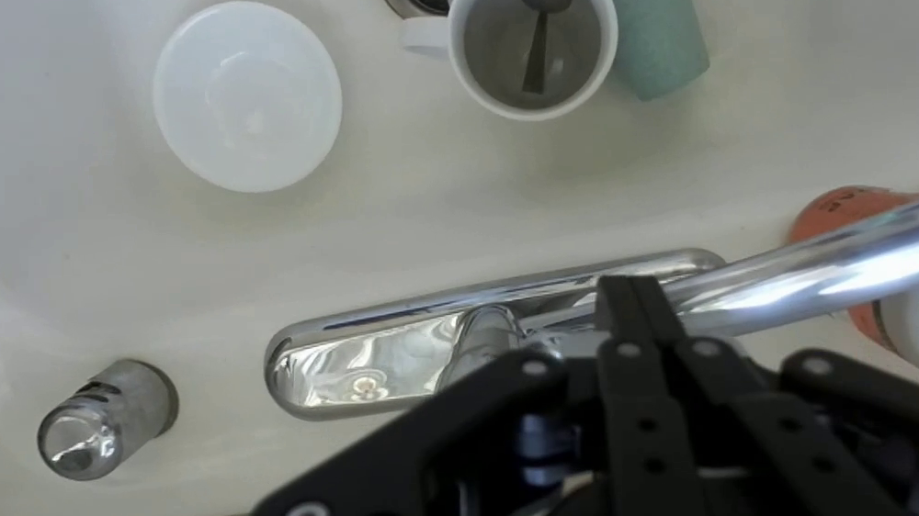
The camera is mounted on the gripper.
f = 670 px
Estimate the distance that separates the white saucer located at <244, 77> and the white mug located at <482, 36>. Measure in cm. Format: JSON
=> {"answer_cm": 19.3}
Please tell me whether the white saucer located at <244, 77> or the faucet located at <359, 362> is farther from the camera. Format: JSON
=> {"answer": "white saucer"}
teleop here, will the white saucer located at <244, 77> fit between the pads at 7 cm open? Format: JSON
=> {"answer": false}
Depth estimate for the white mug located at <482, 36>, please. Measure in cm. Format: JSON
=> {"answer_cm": 44.3}
